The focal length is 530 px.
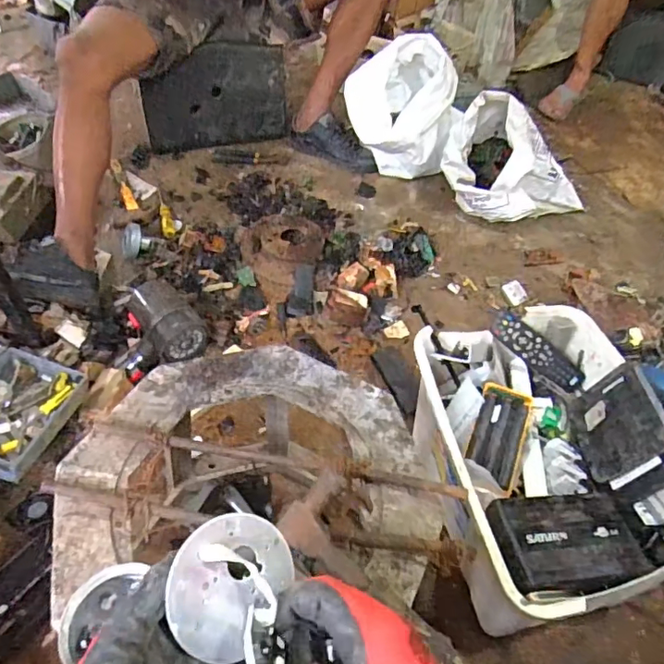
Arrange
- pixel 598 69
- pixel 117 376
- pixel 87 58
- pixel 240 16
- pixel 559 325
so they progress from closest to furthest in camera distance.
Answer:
1. pixel 559 325
2. pixel 117 376
3. pixel 87 58
4. pixel 240 16
5. pixel 598 69

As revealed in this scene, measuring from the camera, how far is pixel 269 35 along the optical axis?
1.447m

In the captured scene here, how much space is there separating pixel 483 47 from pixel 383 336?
4.217ft

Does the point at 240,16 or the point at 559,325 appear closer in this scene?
the point at 559,325

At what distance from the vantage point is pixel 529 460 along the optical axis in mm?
791

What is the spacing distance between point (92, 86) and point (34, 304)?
0.498 metres

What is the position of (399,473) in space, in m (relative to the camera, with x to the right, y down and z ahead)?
(0.076, 0.160, 0.600)

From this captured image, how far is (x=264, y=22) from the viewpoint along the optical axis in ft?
4.678

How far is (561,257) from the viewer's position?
1324mm

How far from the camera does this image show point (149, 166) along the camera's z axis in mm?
1518

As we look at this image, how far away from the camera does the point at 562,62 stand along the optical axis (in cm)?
180.2

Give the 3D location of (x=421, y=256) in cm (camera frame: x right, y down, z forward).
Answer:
(21.5, -18.1, 128.4)

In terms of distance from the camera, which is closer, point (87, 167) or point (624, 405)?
point (624, 405)

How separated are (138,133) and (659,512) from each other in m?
1.669

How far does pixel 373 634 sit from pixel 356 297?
89.2 centimetres

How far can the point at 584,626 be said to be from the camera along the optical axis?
0.779 m

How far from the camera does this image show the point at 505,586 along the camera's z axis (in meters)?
0.596

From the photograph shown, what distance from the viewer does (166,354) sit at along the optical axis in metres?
1.001

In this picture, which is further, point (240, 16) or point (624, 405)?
point (240, 16)

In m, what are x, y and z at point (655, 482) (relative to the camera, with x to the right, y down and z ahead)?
(0.430, 0.200, 0.709)

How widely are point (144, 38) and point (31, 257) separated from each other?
592 mm

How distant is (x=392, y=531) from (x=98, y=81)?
3.689 feet

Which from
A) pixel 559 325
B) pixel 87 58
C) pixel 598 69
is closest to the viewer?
pixel 559 325
